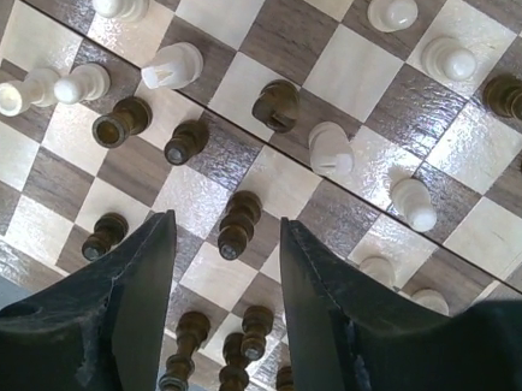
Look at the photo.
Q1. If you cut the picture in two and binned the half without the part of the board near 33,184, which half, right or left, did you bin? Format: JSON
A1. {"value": "right"}

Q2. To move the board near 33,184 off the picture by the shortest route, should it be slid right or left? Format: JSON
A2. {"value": "left"}

